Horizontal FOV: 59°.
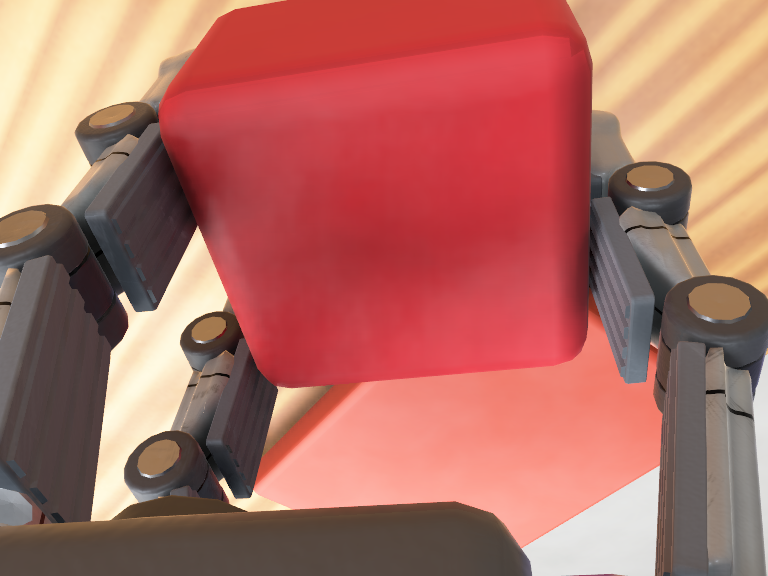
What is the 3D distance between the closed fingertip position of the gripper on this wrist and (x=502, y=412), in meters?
0.243

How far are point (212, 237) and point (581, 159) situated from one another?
6.5 centimetres

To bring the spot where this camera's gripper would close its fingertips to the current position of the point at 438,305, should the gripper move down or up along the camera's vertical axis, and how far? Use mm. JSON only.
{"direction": "down", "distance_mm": 20}

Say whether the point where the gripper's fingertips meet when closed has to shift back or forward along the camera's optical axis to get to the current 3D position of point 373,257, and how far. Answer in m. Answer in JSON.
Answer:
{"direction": "back", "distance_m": 0.031}

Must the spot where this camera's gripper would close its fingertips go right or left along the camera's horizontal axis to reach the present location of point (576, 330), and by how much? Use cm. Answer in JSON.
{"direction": "right", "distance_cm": 3.3}

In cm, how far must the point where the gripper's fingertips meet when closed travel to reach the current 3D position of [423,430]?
25.3

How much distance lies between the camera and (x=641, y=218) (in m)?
0.120

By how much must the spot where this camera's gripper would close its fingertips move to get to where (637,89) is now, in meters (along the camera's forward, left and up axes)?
(0.130, -0.101, 0.066)

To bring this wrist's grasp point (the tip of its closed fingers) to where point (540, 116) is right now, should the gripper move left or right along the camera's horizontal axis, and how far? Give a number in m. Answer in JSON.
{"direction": "right", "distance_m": 0.019}

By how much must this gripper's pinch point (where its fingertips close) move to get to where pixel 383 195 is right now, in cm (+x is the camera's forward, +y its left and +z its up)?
(-3.9, 0.5, -0.1)

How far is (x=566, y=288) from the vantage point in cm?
12.6

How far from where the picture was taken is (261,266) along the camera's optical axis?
125 millimetres

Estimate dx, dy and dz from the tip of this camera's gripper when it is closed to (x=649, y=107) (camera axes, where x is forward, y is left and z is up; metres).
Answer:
(0.135, -0.108, 0.060)

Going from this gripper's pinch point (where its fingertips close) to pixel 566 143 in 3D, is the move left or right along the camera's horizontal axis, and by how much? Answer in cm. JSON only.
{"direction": "right", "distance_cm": 2.4}

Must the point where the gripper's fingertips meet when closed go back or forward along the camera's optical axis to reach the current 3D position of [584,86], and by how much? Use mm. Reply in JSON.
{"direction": "back", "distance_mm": 50}

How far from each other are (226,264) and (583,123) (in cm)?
6.7

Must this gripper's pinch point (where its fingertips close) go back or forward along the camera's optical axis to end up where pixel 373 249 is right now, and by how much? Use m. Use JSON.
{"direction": "back", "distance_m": 0.032}

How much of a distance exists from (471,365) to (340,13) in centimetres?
7.2

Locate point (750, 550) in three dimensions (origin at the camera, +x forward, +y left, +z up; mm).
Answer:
(77, -42, -30)

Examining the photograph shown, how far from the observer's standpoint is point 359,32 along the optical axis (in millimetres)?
112
